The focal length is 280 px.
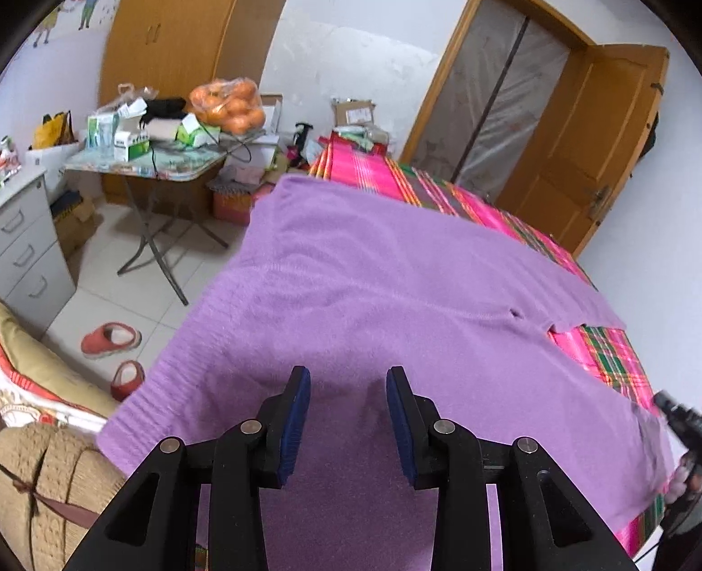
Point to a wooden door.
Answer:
(587, 141)

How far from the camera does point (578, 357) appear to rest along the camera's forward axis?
10.09 inches

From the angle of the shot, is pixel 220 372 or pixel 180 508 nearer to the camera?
pixel 180 508

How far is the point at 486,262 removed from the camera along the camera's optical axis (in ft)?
1.008

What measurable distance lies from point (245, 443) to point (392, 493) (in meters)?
0.088

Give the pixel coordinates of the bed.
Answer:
(597,352)

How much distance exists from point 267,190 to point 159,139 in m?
0.718

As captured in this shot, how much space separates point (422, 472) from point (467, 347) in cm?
14.6

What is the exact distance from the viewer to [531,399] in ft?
0.579

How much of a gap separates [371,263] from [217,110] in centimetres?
91.2

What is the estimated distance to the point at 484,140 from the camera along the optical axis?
1.621 meters

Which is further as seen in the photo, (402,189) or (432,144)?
(432,144)

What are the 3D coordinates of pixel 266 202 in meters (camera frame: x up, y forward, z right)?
(0.081, 0.253, -0.082)

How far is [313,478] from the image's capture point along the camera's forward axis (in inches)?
4.17

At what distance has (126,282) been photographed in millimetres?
898

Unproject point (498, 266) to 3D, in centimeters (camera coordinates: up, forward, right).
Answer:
(2.6, 31.6, 18.6)

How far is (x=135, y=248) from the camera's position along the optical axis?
1.035 m

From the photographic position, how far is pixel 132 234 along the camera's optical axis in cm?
109.0

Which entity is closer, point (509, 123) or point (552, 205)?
point (552, 205)
